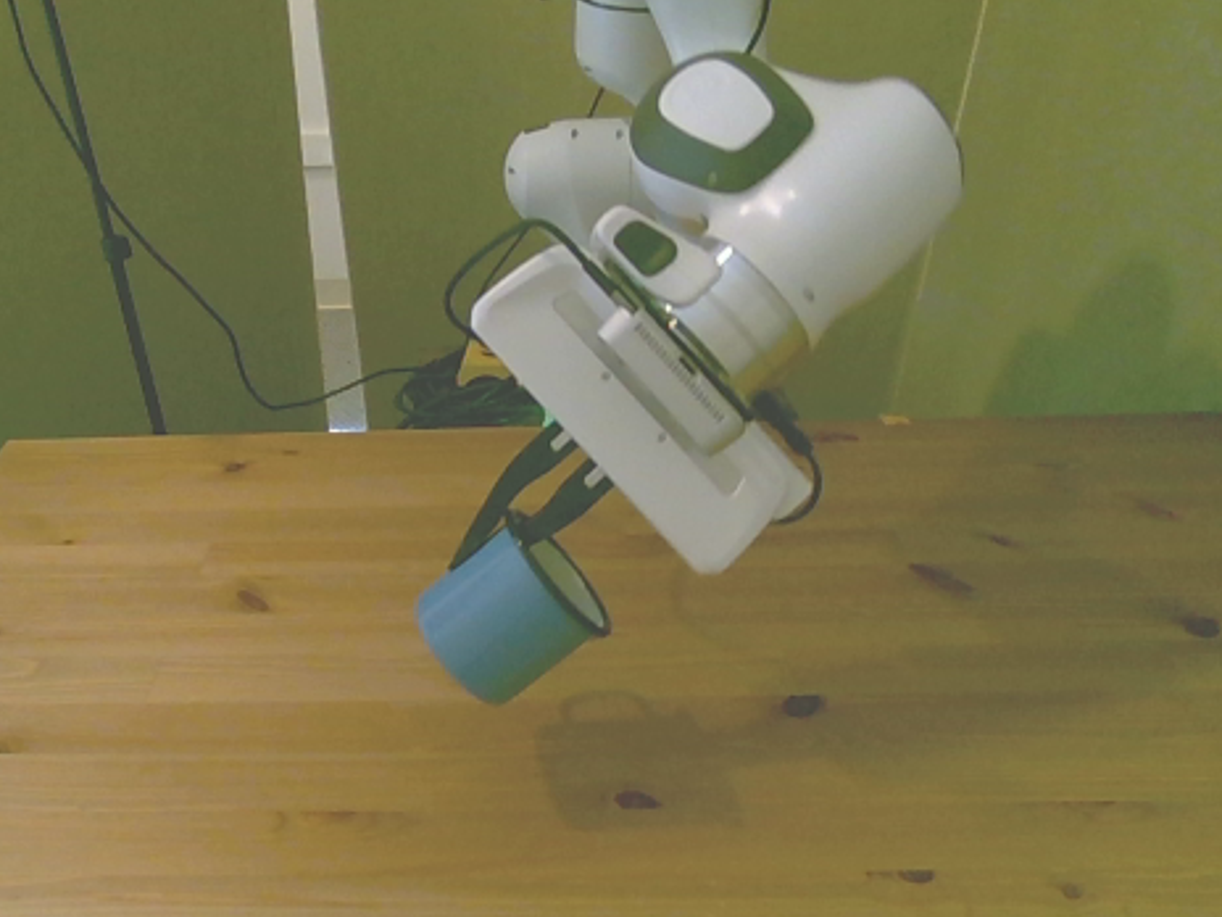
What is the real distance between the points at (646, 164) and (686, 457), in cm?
16.7
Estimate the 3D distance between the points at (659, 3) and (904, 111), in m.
0.255
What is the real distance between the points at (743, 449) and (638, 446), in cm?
5.6
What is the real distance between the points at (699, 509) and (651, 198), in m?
0.186
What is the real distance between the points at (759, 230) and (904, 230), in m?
0.072
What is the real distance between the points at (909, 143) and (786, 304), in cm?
9.7
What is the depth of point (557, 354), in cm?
56.2
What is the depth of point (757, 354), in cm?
53.6
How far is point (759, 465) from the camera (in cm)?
55.8
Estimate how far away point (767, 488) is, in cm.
55.9
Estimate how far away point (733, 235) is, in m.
0.539
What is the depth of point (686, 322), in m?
0.534
